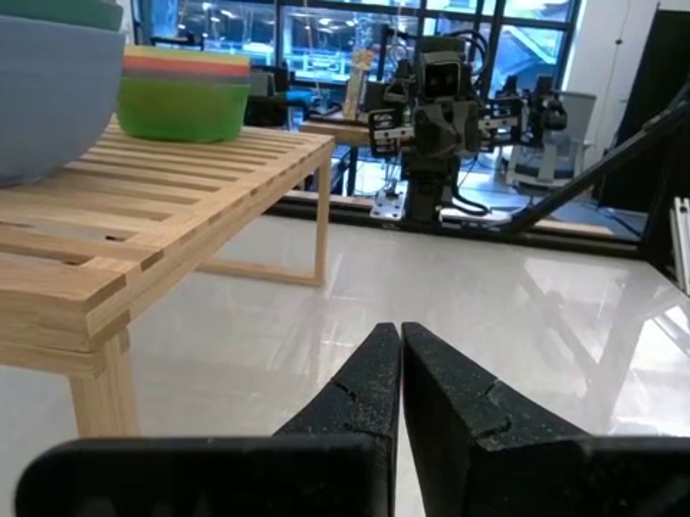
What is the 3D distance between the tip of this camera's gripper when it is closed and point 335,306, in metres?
0.425

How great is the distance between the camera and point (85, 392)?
15.7 cm

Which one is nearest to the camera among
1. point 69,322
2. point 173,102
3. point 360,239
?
point 69,322

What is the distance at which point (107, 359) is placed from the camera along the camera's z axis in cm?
15.9

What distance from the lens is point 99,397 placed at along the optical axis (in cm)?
15.9

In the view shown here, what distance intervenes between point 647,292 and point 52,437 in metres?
0.720

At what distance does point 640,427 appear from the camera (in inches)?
14.67

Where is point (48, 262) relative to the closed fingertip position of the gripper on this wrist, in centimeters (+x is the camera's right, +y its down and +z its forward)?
(-11.8, -1.9, 5.7)

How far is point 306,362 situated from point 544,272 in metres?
0.438

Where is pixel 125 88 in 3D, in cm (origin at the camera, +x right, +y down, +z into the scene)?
(-17.0, -13.2, 36.4)

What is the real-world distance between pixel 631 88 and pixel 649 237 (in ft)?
14.859

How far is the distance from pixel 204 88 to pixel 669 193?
71.5 cm

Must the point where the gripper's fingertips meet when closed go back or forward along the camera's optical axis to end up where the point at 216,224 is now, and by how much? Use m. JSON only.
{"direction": "forward", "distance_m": 0.118}

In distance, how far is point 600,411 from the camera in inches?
15.23

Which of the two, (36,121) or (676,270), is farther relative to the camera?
(676,270)

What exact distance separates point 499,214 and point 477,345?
425 millimetres

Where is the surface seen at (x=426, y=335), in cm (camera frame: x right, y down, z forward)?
(1.7, 1.6, 9.8)

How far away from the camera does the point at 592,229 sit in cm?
84.0

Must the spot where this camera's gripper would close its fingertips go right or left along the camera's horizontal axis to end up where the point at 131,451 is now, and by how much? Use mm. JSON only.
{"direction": "left", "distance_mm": 29}

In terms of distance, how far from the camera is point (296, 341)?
456mm

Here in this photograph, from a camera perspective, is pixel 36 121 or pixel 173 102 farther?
pixel 173 102

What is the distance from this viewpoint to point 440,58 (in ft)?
1.925

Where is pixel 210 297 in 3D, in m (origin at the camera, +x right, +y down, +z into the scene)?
(-0.152, 0.045, 0.529)

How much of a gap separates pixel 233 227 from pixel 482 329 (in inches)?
13.57

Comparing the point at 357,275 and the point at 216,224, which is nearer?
the point at 216,224

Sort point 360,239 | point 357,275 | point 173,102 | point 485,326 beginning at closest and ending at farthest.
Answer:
point 173,102 < point 485,326 < point 357,275 < point 360,239

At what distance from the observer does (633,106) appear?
4.367 meters
